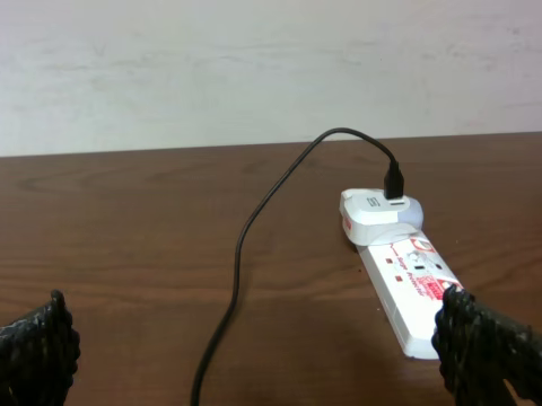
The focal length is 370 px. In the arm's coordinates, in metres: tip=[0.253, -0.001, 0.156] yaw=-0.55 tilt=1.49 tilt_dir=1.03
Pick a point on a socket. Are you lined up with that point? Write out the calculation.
Socket: at (405, 268)
Spot straight below the gripper: below the image
Gap right in the image ≈ 0.121 m
Gap up in the image ≈ 0.175 m
Image right, in the arm's axes = (cos(yaw), sin(yaw)) = (cos(-0.55), sin(-0.55)) = (0.853, -0.523)
Image up, in the arm's axes = (-sin(yaw), cos(yaw)) = (0.523, 0.853)
Move = gap right × image right + gap up × image up = 0.121 × (0.853, -0.523) + 0.175 × (0.523, 0.853) = (0.195, 0.086) m
Goal = tip + move = (0.253, -0.001) + (0.195, 0.086) = (0.448, 0.085) m
Length of the move = √(0.195² + 0.086²) = 0.213 m
Lined up (within 0.02 m)? 0.213 ≥ 0.02, so no
